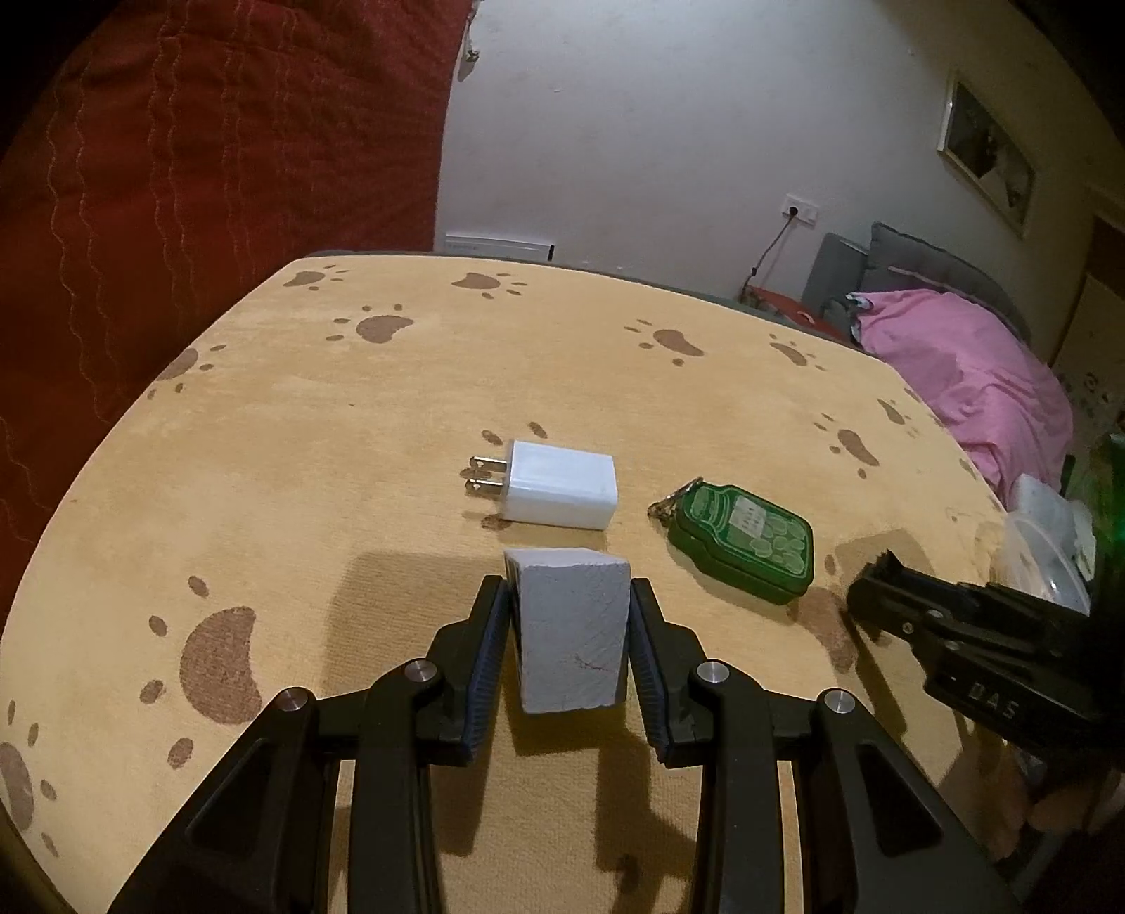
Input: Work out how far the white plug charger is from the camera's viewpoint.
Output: 16.3 centimetres
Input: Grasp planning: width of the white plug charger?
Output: 3.1 centimetres
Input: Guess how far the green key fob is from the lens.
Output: 16.3 centimetres
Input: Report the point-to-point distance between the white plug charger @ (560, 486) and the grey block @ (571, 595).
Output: 6.4 centimetres
